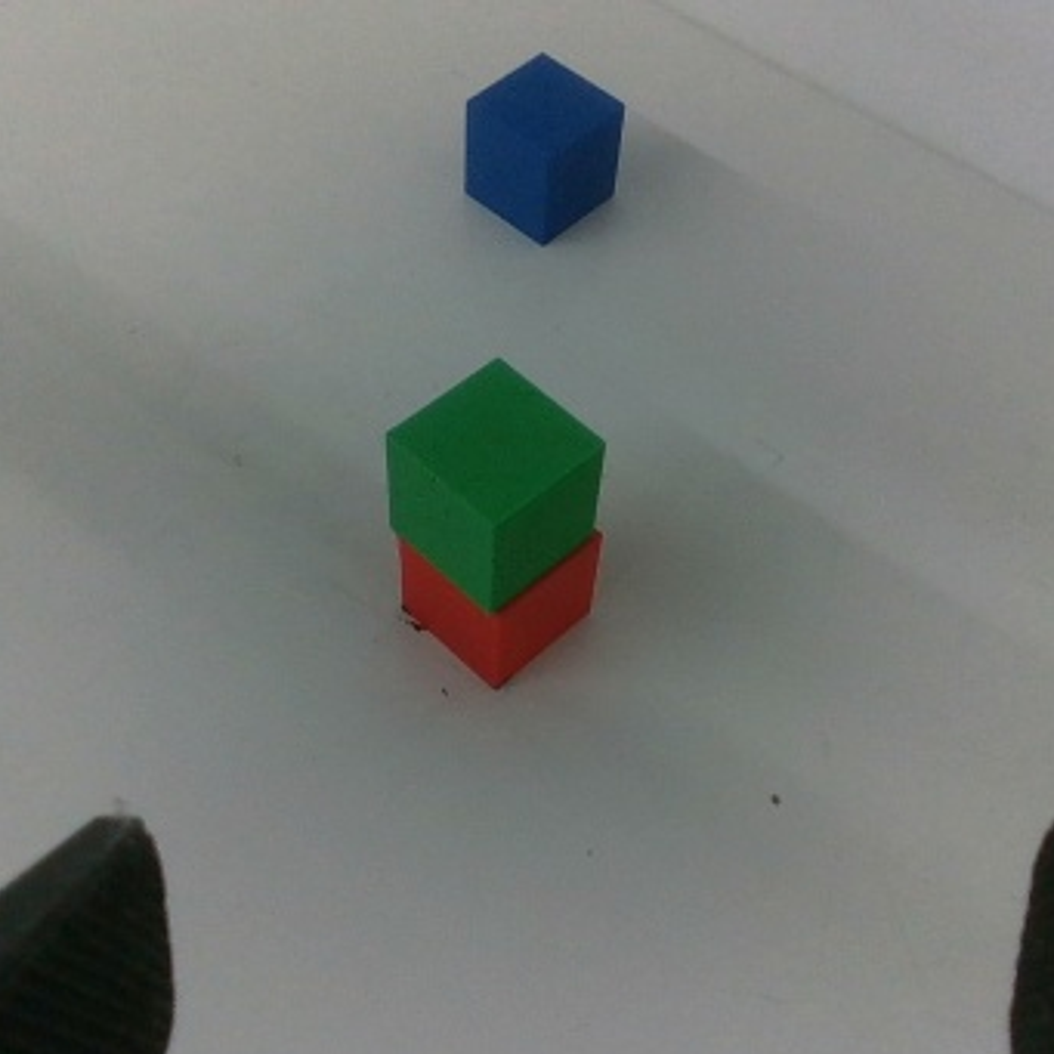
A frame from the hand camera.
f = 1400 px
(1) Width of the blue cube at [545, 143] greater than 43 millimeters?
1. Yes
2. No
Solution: 1. Yes
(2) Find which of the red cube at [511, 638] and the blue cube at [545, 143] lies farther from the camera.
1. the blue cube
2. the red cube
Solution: 1. the blue cube
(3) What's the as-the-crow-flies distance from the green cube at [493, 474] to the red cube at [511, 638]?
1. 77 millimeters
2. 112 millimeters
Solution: 1. 77 millimeters
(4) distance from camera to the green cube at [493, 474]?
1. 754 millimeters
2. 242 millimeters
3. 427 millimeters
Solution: 3. 427 millimeters
